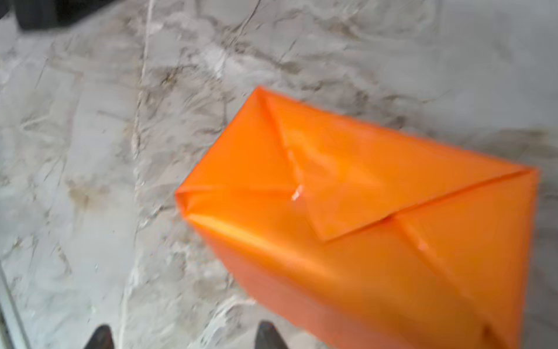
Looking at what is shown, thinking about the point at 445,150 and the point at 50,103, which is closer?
the point at 445,150

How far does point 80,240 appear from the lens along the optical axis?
0.344 meters

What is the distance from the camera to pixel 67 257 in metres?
0.339

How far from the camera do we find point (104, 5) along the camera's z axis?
0.116 meters

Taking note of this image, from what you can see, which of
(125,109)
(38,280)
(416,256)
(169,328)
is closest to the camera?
(416,256)

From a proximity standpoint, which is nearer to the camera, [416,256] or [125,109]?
[416,256]

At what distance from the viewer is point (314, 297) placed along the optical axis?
0.184 meters

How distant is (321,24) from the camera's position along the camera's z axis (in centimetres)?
38.9

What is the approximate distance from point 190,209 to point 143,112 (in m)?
0.229

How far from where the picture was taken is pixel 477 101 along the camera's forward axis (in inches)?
13.33

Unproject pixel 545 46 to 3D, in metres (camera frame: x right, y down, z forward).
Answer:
(0.195, -0.094, 0.347)

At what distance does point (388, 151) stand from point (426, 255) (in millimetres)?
42

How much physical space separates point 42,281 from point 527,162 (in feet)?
1.284

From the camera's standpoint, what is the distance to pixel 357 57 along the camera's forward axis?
1.212ft

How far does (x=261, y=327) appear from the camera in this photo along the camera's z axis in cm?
10.5

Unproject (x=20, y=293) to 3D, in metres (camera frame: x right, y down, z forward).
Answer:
(-0.237, 0.104, 0.333)

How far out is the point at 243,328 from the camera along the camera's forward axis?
300 mm

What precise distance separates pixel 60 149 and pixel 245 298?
248 millimetres

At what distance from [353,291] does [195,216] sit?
0.075 m

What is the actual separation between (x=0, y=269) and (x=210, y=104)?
0.838 feet

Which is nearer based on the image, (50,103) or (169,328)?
(169,328)

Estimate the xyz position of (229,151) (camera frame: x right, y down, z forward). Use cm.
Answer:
(-2.6, -1.1, 19.9)

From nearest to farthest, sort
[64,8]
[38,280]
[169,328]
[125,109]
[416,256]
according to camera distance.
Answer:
1. [64,8]
2. [416,256]
3. [169,328]
4. [38,280]
5. [125,109]
